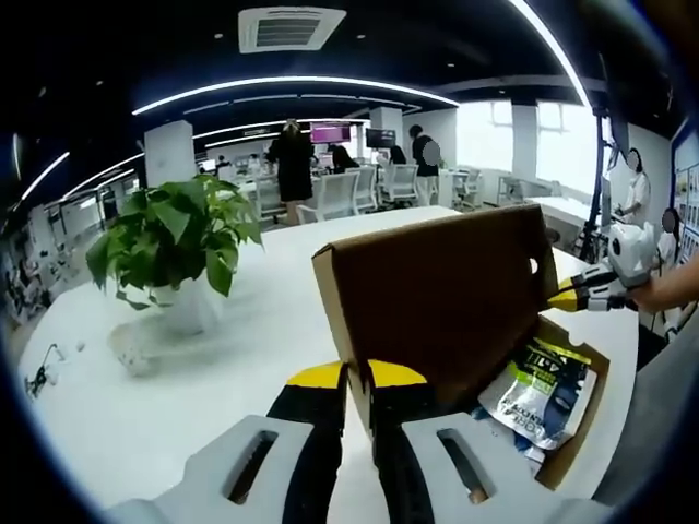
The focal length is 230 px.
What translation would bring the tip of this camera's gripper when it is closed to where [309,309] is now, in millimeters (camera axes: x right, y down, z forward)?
(-94, 49, 328)

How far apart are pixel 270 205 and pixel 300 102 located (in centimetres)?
380.9

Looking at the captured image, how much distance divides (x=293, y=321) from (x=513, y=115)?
5.699m

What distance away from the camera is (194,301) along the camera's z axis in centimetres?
34.0

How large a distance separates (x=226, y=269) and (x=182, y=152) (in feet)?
17.605

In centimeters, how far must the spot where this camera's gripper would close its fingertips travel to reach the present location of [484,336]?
13.2

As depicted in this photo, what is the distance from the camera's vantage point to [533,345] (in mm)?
242

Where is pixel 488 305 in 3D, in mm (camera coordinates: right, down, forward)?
(115, 40, 177)

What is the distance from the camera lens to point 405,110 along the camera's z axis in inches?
228.76

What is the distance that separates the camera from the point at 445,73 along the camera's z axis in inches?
132.81

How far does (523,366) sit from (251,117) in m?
6.814

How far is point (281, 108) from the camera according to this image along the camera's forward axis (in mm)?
4872

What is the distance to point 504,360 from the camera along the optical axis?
0.208m

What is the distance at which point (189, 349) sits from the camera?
324 mm

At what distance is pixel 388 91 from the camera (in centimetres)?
453.1

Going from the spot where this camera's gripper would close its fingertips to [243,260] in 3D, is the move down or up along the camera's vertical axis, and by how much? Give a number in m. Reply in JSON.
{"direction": "up", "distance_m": 0.050}

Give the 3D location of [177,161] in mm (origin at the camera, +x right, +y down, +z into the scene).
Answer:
(-3826, -2107, 3453)

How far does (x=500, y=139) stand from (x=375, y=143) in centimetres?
304.9

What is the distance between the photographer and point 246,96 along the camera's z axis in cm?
362.2

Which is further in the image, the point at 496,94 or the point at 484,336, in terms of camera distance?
the point at 496,94

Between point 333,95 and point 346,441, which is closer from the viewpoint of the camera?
point 346,441

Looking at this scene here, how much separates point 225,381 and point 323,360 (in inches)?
6.45

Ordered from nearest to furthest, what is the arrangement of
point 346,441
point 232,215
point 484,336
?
point 484,336, point 346,441, point 232,215

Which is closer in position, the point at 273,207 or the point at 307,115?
the point at 273,207

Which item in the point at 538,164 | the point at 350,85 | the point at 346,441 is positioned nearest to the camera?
the point at 346,441

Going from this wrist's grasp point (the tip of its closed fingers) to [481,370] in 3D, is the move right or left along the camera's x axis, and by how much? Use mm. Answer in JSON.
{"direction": "right", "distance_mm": 122}

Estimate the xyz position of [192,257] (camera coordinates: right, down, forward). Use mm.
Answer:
(-256, -5, 293)
